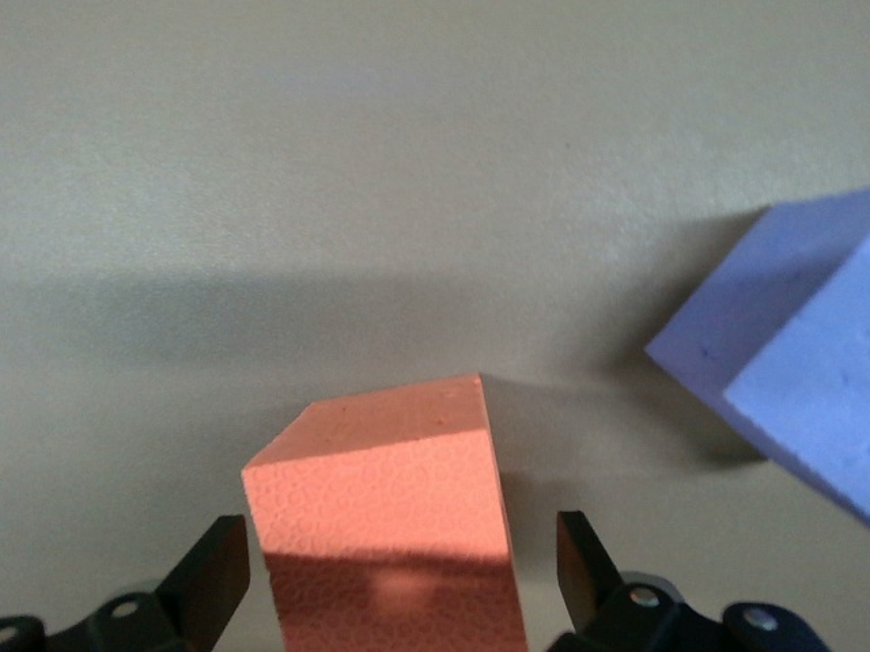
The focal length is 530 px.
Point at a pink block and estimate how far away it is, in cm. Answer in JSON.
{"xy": [375, 495], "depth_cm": 12.1}
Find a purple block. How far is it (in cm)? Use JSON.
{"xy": [768, 342], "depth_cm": 11.4}
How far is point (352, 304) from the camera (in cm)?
17.8
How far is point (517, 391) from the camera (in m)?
0.177
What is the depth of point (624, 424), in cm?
17.6
